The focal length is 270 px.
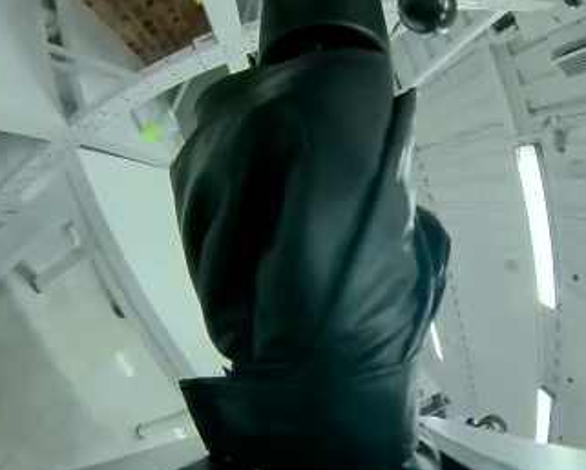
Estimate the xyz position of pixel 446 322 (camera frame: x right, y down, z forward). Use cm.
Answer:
(270.9, 149.7, 423.7)

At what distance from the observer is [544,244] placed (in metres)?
1.444

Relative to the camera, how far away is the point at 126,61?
1064mm

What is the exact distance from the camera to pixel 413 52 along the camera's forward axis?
1.226 meters

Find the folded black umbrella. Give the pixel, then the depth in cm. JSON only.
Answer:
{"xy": [303, 260], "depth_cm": 7.6}

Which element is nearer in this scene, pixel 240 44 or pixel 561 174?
pixel 240 44

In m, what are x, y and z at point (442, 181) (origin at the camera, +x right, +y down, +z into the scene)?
(1.861, -0.728, 3.216)

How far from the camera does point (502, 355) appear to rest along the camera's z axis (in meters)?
2.821

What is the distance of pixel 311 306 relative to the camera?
7.5 cm

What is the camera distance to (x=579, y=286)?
1497mm

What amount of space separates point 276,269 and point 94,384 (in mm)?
1284

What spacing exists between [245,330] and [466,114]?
3061 millimetres

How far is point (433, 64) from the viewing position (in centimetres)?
110.8

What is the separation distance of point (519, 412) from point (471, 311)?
5.490 feet

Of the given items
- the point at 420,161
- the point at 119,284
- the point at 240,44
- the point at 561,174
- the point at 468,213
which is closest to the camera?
the point at 119,284

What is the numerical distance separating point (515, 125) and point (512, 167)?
56.9cm

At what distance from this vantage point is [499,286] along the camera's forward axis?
8.666ft

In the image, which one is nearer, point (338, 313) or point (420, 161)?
point (338, 313)
